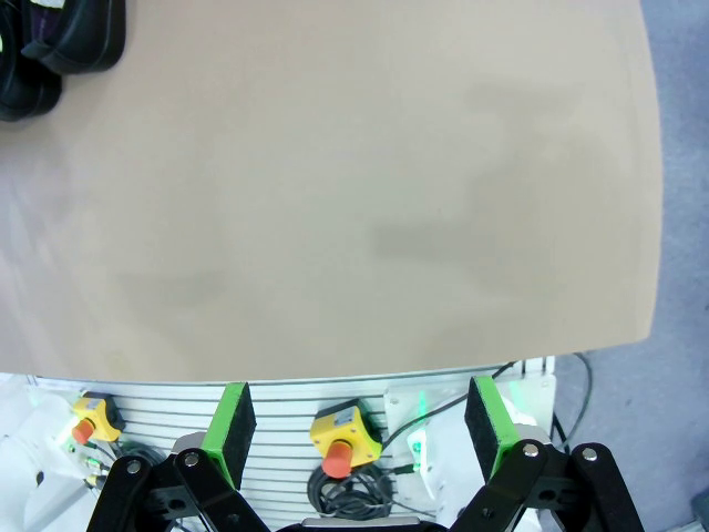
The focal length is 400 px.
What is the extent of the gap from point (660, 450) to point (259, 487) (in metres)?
1.87

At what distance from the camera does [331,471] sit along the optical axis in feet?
1.56

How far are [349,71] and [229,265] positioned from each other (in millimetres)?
200

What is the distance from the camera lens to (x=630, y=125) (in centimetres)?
26.8

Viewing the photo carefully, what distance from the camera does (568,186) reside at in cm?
29.6

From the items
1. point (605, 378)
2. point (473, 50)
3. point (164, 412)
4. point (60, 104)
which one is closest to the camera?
point (473, 50)

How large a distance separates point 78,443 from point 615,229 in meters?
0.92

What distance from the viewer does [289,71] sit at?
29.5 cm

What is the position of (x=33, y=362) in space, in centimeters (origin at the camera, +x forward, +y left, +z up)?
(46.0, 48.5, -13.5)

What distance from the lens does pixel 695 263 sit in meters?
1.10

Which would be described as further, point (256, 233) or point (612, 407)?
point (612, 407)

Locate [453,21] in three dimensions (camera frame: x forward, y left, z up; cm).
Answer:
(26.5, -7.8, 19.7)

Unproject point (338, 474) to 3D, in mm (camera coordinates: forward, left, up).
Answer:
(475, 19, -260)

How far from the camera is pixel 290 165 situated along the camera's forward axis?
1.054 feet

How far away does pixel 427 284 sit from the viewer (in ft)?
1.12

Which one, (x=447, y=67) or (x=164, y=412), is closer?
(x=447, y=67)

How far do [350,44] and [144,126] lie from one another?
0.664 ft

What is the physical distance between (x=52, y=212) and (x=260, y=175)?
272mm

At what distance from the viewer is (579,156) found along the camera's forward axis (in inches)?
11.25

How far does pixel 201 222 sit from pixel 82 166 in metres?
0.16

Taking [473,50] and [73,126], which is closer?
[473,50]

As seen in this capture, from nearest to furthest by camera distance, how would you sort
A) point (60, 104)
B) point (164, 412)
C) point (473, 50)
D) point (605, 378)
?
point (473, 50), point (60, 104), point (164, 412), point (605, 378)

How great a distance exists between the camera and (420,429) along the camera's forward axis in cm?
52.3
